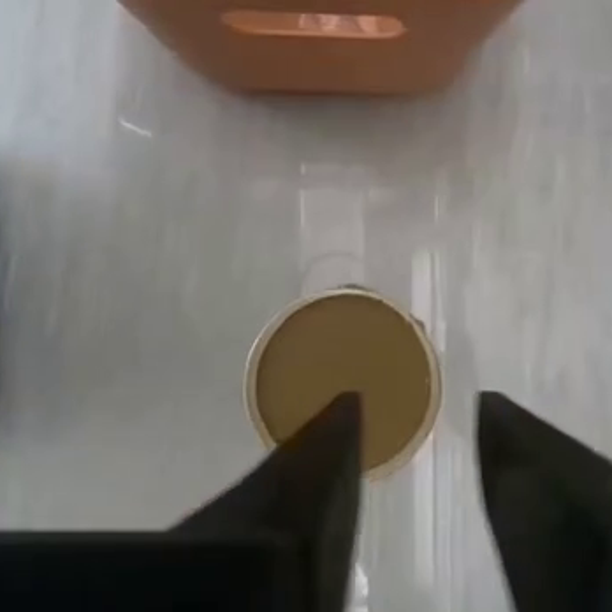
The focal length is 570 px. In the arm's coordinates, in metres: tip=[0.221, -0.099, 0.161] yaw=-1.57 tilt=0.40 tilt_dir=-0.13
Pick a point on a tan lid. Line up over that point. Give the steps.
Tan lid: pixel (343, 343)
Spot straight below the gripper: (398, 397)
Gap right in the picture ≈ -0.016 m
Gap up in the picture ≈ 0.015 m
Picture right, in the arm's axes = (cos(yaw), sin(yaw)) = (cos(-1.57), sin(-1.57)) = (0.001, -1.000)
Picture up, in the arm's axes = (-sin(yaw), cos(yaw)) = (1.000, 0.001)
Move = gap right × picture right + gap up × picture up = -0.016 × (0.001, -1.000) + 0.015 × (1.000, 0.001) = (0.015, 0.016) m
Target = tip + move = (0.221, -0.099) + (0.015, 0.016) = (0.236, -0.083) m
Length of the move = √(0.015² + 0.016²) = 0.022 m
Lined up to begin with (within 0.02 m)? 0.022 ≥ 0.02, so no
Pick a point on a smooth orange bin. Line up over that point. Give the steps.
Smooth orange bin: pixel (356, 46)
Spot straight below the gripper: (398, 397)
Gap right in the picture ≈ -0.012 m
Gap up in the picture ≈ 0.126 m
Picture right, in the arm's axes = (cos(yaw), sin(yaw)) = (cos(-1.57), sin(-1.57)) = (0.001, -1.000)
Picture up, in the arm's axes = (-sin(yaw), cos(yaw)) = (1.000, 0.001)
Move = gap right × picture right + gap up × picture up = -0.012 × (0.001, -1.000) + 0.126 × (1.000, 0.001) = (0.126, 0.012) m
Target = tip + move = (0.221, -0.099) + (0.126, 0.012) = (0.347, -0.087) m
Length of the move = √(0.126² + 0.012²) = 0.127 m
Lined up to begin with (within 0.02 m)? 0.127 ≥ 0.02, so no
